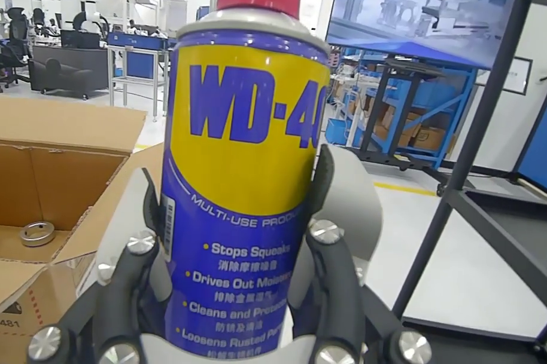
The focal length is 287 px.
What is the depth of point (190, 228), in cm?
9.4
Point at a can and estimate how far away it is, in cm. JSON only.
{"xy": [243, 155], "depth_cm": 8.6}
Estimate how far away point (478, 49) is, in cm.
248.8
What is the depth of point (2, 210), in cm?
46.1
